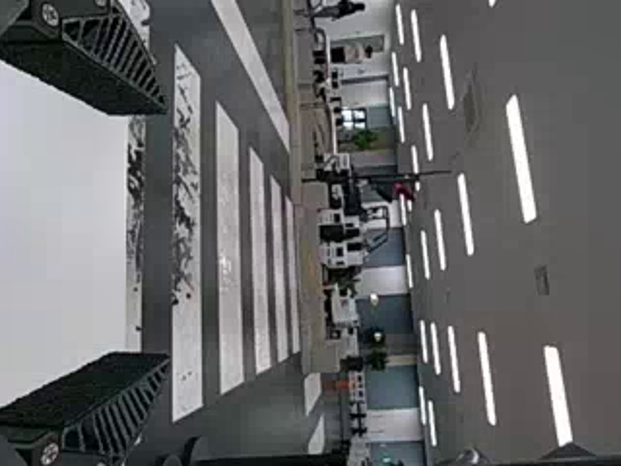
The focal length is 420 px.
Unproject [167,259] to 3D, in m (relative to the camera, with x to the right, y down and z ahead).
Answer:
(-0.792, 0.146, 2.376)

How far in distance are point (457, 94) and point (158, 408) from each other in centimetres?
609.6

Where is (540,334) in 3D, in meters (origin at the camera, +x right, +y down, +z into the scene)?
(2.216, 0.982, 3.970)

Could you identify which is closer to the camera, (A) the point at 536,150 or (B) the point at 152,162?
(B) the point at 152,162

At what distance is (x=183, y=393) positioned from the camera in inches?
95.52

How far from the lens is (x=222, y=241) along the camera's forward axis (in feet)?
10.74

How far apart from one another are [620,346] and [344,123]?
39.104ft

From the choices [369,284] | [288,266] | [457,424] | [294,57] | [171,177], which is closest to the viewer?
[171,177]

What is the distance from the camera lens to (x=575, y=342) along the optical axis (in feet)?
10.77

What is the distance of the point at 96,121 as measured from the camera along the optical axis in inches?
22.37

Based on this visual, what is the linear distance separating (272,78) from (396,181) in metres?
2.41

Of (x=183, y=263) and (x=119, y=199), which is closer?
(x=119, y=199)

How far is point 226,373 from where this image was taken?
3114mm

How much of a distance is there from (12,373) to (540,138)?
411.9 cm

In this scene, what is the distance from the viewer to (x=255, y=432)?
3.73 m

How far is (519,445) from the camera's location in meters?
4.76

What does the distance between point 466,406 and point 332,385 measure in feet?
12.62

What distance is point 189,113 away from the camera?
283.1 centimetres

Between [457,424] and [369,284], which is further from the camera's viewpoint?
[369,284]

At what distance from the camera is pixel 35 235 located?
1.478 ft

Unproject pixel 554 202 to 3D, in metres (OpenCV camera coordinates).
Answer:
(2.070, -0.257, 3.494)

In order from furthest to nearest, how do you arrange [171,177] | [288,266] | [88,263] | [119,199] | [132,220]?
1. [288,266]
2. [171,177]
3. [132,220]
4. [119,199]
5. [88,263]

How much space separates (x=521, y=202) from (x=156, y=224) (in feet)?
11.70
